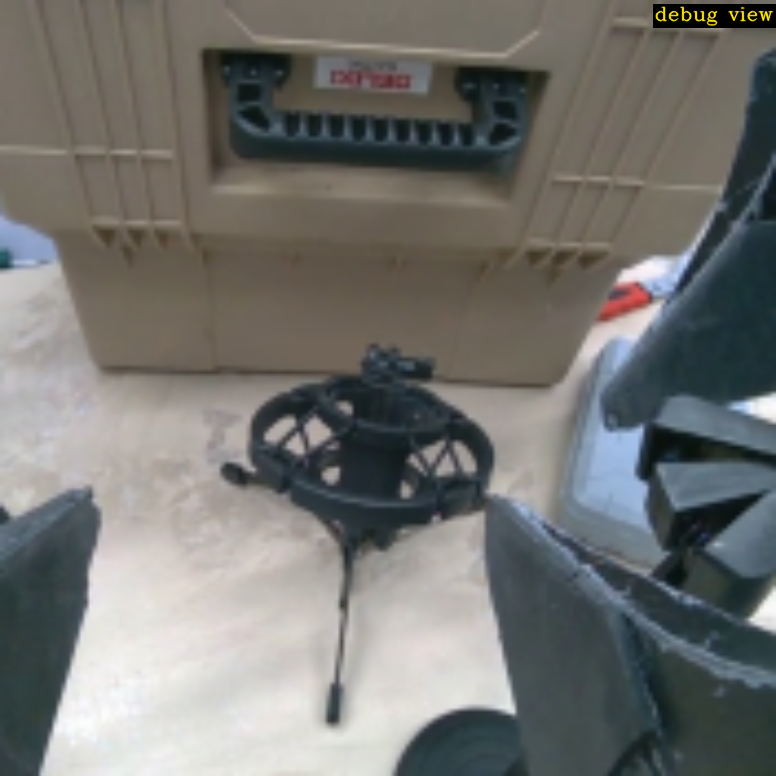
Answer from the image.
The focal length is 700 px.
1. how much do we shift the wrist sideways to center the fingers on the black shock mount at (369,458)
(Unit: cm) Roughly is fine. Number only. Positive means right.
+2
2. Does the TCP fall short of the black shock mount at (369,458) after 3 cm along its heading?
Yes.
